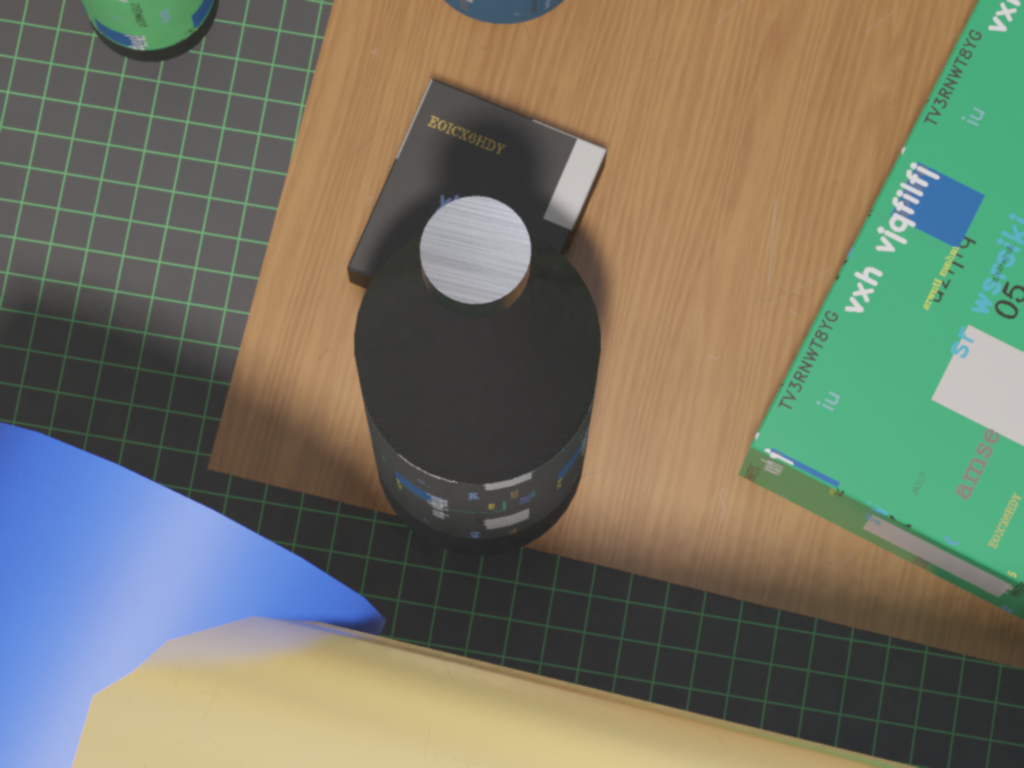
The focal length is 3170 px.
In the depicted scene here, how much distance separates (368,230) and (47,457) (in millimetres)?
438

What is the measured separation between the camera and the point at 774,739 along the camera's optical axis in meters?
0.64

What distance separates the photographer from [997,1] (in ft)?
3.71

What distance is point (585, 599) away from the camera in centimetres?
114.4

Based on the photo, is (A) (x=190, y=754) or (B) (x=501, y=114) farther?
(B) (x=501, y=114)

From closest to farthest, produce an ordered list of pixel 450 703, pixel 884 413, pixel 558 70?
pixel 450 703 → pixel 884 413 → pixel 558 70

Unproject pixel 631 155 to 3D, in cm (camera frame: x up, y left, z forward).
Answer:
(8.5, -4.4, 117.7)

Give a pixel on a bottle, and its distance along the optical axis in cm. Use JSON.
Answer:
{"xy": [478, 379], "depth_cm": 92.8}

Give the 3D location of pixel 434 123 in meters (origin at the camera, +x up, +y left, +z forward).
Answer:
(0.095, 0.028, 1.154)

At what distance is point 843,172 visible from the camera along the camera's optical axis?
1.18 meters

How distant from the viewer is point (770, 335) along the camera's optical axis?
1.16 metres

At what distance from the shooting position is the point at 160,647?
0.70 meters

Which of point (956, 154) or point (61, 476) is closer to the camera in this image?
point (61, 476)

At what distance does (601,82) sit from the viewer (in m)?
1.18

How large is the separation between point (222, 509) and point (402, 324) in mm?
235

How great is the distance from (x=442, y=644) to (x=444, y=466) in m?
0.18

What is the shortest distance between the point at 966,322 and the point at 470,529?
18.8cm

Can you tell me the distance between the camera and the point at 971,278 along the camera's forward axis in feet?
3.64
